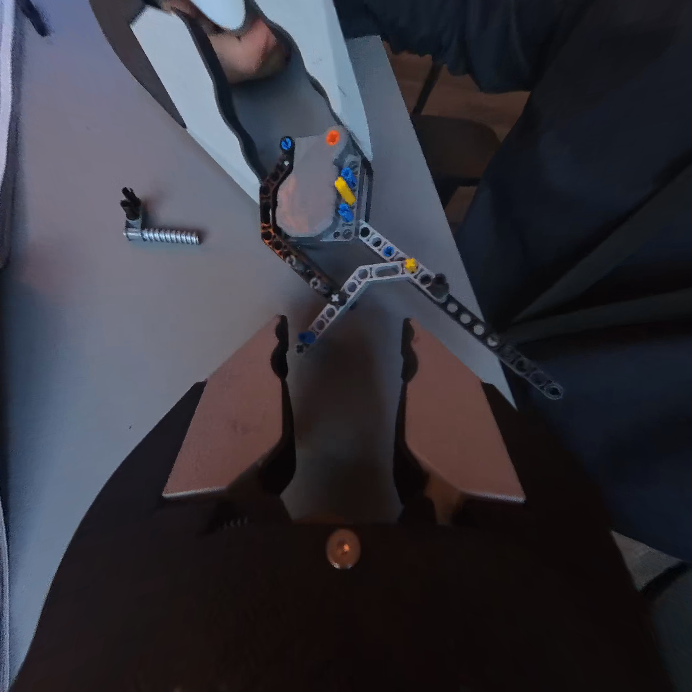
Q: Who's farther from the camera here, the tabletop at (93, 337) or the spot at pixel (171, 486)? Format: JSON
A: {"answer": "tabletop at (93, 337)"}
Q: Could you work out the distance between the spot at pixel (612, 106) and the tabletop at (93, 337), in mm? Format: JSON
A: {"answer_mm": 314}
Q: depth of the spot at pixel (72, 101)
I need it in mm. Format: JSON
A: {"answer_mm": 168}
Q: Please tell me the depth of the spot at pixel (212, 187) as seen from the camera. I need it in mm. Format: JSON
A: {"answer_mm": 174}
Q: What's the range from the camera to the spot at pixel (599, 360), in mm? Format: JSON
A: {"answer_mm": 176}
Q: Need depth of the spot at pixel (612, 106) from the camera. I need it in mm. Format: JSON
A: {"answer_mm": 175}
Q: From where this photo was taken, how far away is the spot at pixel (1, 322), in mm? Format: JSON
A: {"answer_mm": 128}
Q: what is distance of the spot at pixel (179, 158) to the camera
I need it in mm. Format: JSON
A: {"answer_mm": 175}
